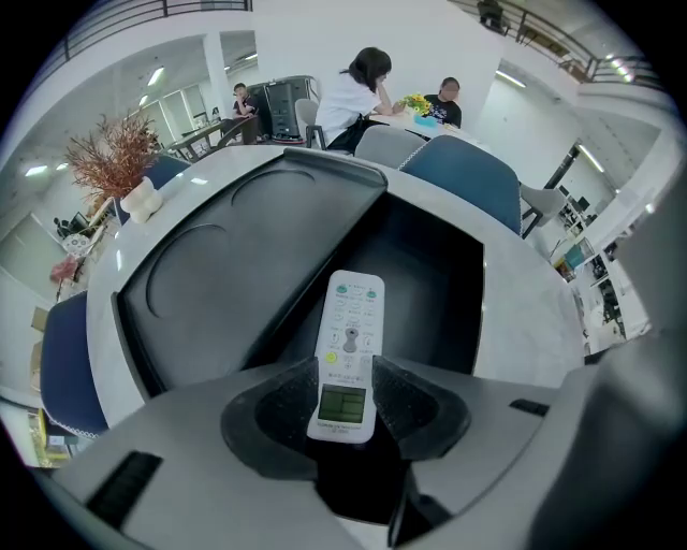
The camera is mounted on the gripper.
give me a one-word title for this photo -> Gripping
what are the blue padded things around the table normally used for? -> They're chairs, used for sitting on.
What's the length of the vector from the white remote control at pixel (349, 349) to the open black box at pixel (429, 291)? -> 0.107 m.
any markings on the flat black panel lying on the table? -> Yes, it has curved, circular outlines on its surface.
